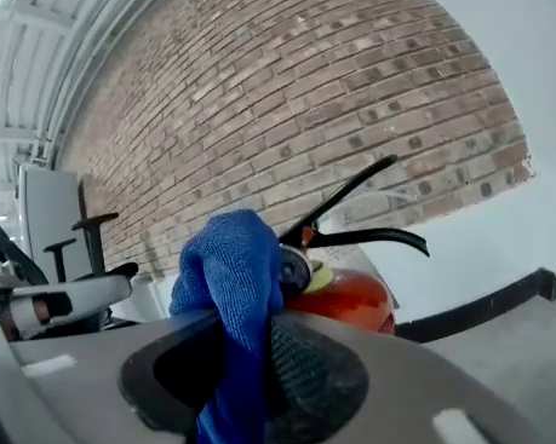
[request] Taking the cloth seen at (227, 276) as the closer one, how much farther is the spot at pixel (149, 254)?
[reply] 721 millimetres
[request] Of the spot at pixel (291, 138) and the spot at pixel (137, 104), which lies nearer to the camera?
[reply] the spot at pixel (291, 138)
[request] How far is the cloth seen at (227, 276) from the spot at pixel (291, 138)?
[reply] 524 millimetres
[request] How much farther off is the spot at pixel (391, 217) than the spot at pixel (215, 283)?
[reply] 376 millimetres
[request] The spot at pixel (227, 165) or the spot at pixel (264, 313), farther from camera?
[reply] the spot at pixel (227, 165)
